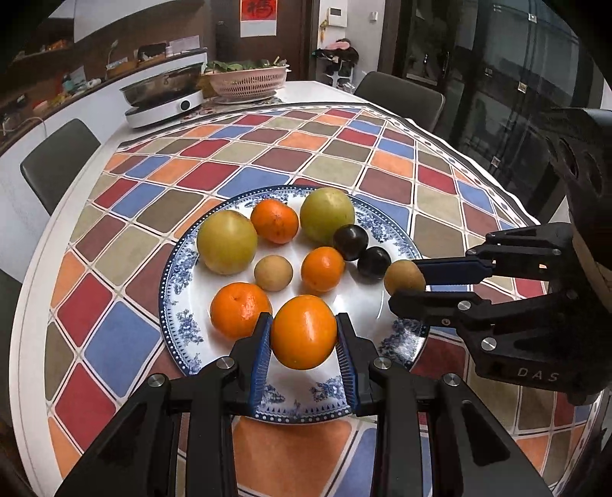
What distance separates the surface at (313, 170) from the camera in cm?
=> Around 29.5 centimetres.
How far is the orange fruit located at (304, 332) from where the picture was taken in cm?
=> Estimated at 9.7 centimetres.
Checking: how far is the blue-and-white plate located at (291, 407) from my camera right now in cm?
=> Estimated at 11.7 centimetres.
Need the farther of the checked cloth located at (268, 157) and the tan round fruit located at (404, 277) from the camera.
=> That would be the checked cloth.
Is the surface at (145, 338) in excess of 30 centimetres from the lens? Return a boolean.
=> False
